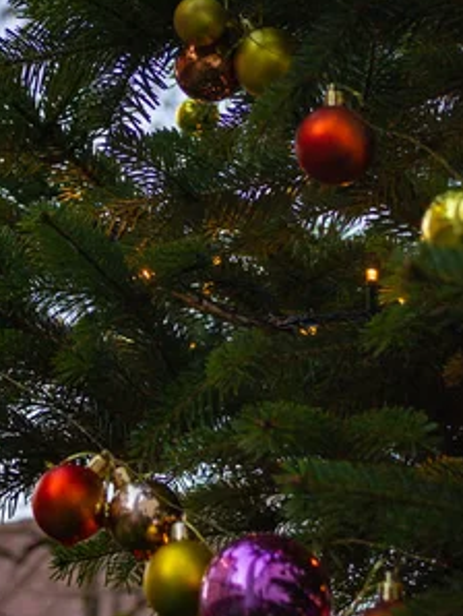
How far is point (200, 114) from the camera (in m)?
2.895
